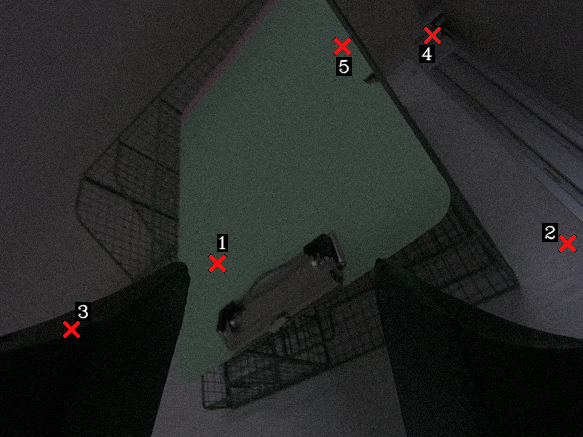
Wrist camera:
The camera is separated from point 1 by twenty-six centimetres.
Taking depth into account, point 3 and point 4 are sixty centimetres apart.
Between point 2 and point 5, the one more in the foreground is point 5.
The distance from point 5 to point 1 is seventeen centimetres.
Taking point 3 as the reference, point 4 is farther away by forty-six centimetres.
